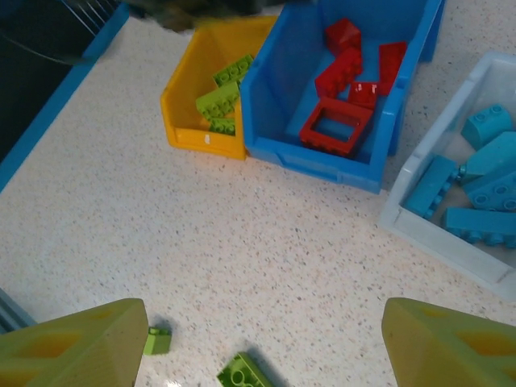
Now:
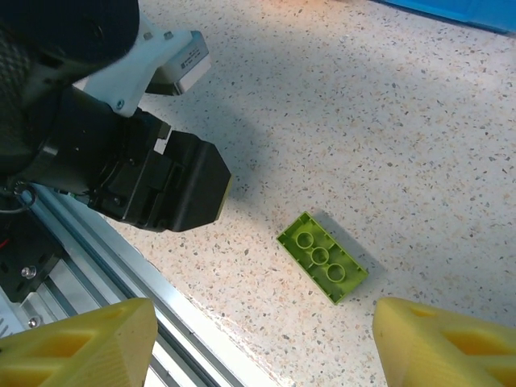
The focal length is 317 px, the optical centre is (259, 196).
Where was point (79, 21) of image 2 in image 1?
moved
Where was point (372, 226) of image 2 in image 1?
[291, 353]
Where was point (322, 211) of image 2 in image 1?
[254, 343]
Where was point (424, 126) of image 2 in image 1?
[321, 264]
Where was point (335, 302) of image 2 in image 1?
out of view
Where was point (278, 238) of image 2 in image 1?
[218, 376]
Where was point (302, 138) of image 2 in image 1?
[233, 279]
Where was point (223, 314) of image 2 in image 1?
out of view
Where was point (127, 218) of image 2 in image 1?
moved
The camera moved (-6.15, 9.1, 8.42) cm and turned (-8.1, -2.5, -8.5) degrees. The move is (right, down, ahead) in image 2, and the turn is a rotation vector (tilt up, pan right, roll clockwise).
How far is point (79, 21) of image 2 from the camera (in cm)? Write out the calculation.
Same point in image 1: it moved, so can't triangulate
Depth ~ 8.2 cm
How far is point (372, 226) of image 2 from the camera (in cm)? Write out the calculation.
Same point in image 1: (291, 353)
Lens distortion: small
With the camera's turn undone = (291, 353) rotated by (8.1, 2.5, 8.5) degrees = (284, 305)
Shift in x = 284 - 372 = -88 px
Pixels from centre = 284 - 259 = 25 px
Depth = (focal length * move right - pixels from centre * move ahead) / shift = (317 * (-6.15) - 25 * 8.42) / (-88) = (-1949.55 - 210.5) / (-88) = -2160.05 / (-88) = 24.5 cm
